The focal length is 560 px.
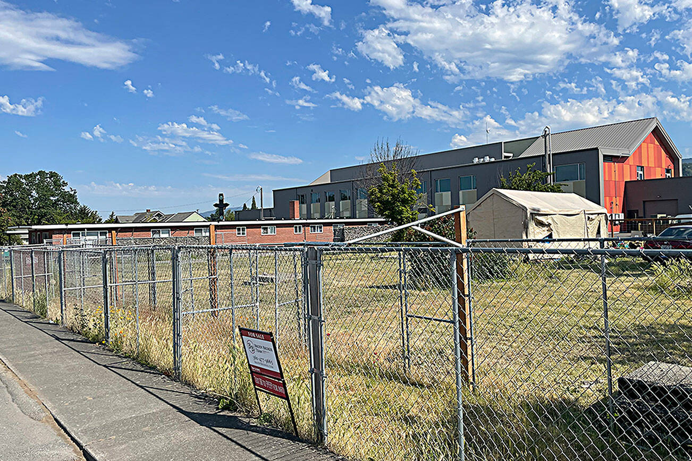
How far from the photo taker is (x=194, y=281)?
59.9 feet

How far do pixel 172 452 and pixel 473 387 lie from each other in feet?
9.80

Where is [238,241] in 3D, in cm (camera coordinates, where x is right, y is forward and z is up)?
(-836, 4322, -85)

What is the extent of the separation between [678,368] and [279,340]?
19.3 feet

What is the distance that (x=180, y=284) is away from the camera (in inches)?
299

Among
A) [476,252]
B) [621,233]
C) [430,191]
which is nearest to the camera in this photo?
[476,252]

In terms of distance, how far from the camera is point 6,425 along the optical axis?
6.35 meters

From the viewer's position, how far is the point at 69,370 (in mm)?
8383

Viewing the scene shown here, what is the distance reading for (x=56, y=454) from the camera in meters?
5.49

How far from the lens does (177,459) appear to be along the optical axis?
5094 millimetres

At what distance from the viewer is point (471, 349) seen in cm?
623

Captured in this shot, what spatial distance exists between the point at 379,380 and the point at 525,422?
7.45 ft

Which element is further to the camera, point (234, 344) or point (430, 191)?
point (430, 191)

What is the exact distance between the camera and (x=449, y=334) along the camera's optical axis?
9508 mm

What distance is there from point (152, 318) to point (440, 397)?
22.3 ft

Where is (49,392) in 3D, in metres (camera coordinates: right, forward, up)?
(-3.95, 7.40, -2.15)

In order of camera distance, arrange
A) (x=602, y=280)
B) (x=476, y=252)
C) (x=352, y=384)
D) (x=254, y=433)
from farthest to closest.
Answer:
(x=352, y=384), (x=254, y=433), (x=602, y=280), (x=476, y=252)

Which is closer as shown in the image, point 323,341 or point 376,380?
point 323,341

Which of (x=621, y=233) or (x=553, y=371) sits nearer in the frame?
(x=553, y=371)

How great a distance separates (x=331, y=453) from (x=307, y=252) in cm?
185

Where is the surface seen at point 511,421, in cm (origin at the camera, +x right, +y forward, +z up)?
(161, 543, -186)

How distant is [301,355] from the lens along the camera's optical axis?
7820 millimetres

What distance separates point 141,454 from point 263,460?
4.06 ft
